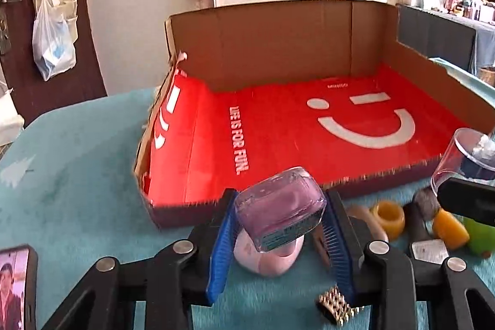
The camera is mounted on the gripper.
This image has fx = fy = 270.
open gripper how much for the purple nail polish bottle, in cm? 3.4 centimeters
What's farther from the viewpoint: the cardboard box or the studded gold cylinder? the cardboard box
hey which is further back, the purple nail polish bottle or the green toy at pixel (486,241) the green toy
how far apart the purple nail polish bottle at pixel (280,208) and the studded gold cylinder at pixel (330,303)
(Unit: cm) 9.1 centimeters
